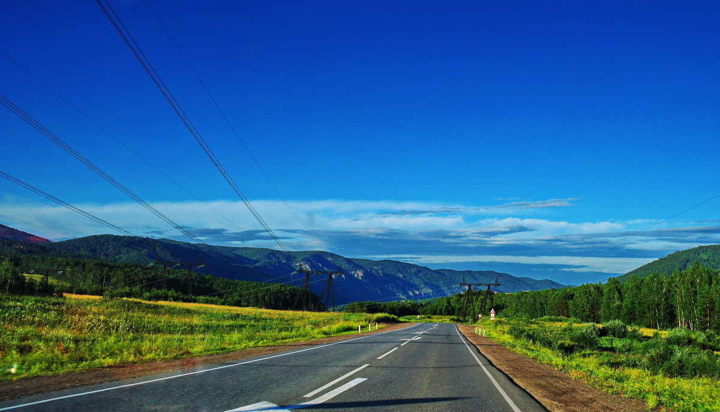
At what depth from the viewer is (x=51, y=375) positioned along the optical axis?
35.1ft

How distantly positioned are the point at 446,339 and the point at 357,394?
2710 centimetres

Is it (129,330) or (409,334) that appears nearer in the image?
(129,330)

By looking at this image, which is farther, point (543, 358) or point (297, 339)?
point (297, 339)

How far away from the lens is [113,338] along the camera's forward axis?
18.8m

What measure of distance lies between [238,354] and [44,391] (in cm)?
924

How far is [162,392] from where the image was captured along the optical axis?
8.53 m

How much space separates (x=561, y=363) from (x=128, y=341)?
19775 millimetres

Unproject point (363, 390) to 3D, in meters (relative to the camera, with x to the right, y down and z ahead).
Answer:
(0.08, 4.31, 9.48)

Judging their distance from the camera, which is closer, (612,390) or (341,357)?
(612,390)

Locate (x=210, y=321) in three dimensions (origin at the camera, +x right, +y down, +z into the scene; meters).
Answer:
(-16.63, 12.85, 45.22)

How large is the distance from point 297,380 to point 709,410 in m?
9.73

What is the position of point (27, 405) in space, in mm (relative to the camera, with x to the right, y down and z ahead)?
(-5985, 3583, 7293)

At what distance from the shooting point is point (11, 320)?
2188 centimetres

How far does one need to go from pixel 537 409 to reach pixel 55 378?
11676 millimetres

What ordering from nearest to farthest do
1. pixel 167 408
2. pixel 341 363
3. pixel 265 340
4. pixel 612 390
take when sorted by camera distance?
pixel 167 408
pixel 612 390
pixel 341 363
pixel 265 340

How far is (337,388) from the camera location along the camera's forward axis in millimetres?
9531

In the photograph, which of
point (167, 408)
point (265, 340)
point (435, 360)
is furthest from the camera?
point (265, 340)

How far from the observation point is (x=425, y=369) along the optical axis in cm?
1407

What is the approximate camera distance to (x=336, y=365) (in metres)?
13.7

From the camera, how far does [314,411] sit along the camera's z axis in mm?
7340

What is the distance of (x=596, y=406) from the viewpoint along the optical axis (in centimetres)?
1003

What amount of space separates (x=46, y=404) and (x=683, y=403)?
46.1 feet
